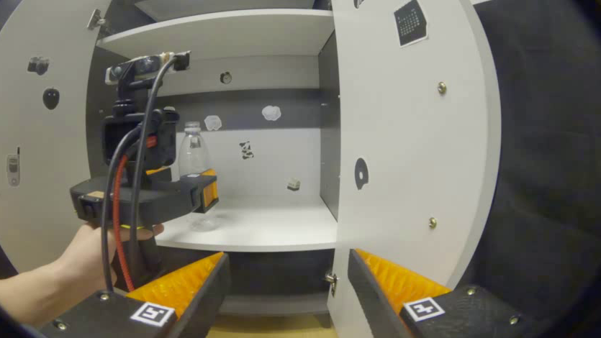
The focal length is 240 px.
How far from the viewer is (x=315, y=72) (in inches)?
23.59

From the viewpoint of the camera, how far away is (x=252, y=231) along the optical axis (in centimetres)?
40.6

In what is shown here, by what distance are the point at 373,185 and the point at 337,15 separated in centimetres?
31.1

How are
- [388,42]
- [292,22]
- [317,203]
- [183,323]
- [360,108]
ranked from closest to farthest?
1. [183,323]
2. [388,42]
3. [360,108]
4. [292,22]
5. [317,203]

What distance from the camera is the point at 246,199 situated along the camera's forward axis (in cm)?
59.5

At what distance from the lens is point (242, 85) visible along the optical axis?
577 millimetres

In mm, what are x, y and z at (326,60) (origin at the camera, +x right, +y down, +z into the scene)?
(66, -292, 490)

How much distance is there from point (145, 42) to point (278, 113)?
15.99 inches

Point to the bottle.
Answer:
(191, 148)

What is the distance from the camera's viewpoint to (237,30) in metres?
0.394

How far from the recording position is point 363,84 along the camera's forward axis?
25.3 centimetres

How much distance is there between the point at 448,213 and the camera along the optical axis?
125mm

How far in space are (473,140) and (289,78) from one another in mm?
573

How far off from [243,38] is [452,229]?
55.1cm

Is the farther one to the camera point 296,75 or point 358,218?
point 296,75

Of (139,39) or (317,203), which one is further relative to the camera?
(317,203)

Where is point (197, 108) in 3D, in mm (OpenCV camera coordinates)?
(-281, -188, 568)

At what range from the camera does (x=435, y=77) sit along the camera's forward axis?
0.417 feet
